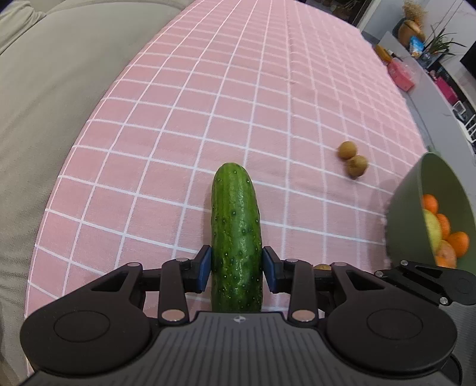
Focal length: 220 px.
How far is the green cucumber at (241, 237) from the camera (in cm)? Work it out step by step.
Actual span ≈ 3.4 cm
Edge pixels: (212, 237), (261, 237)
Apparent span = 261 − 212 = 49 px
Depth = focal length × actual span ÷ apparent span = 220 × 3.4 ÷ 49 = 15.3 cm
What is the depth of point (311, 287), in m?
0.077
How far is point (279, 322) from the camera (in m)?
0.058
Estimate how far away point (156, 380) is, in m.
0.035
